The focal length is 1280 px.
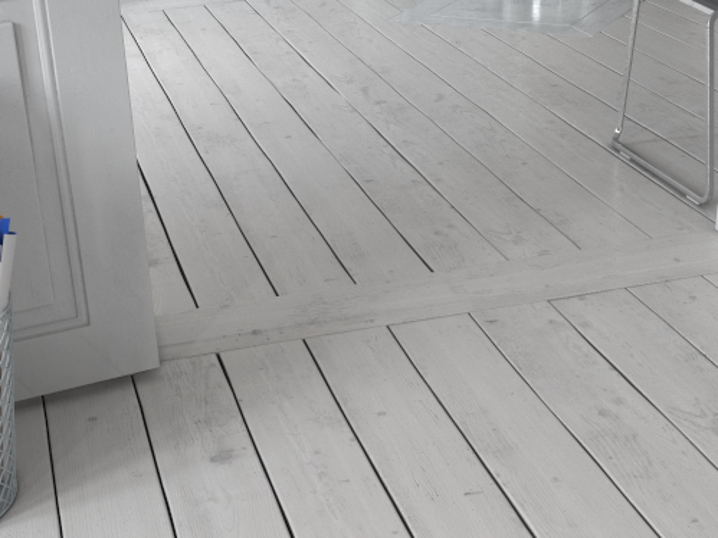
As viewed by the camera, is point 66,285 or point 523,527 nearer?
point 523,527

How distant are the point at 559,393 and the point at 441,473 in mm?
339

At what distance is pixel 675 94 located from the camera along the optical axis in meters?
3.92

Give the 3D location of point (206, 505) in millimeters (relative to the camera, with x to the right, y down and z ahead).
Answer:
(-245, 381, 2034)

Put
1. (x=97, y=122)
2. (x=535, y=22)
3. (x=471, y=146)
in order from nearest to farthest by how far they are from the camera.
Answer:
(x=97, y=122) < (x=471, y=146) < (x=535, y=22)

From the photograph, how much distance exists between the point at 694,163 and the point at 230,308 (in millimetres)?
1371

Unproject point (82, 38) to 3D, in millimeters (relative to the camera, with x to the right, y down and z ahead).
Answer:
(-462, -387, 2111)

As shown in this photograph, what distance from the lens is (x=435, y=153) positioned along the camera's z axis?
3.51 m

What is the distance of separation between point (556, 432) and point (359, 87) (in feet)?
6.95

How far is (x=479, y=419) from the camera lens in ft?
7.41

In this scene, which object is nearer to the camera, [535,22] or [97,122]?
[97,122]

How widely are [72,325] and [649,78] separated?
238cm

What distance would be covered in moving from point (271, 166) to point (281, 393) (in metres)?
1.24

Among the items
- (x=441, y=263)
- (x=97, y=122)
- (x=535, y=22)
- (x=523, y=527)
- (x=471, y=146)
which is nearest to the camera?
(x=523, y=527)

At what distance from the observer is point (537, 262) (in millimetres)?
2845

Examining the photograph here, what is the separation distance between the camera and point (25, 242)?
220cm

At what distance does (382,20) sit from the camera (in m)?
4.90

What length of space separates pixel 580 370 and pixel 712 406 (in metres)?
0.25

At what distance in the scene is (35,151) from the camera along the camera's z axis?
7.06ft

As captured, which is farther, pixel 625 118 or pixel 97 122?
pixel 625 118

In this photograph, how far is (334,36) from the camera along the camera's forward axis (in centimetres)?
471

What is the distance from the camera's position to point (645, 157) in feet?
11.2

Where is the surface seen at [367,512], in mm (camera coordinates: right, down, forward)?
(13, 384, 2011)
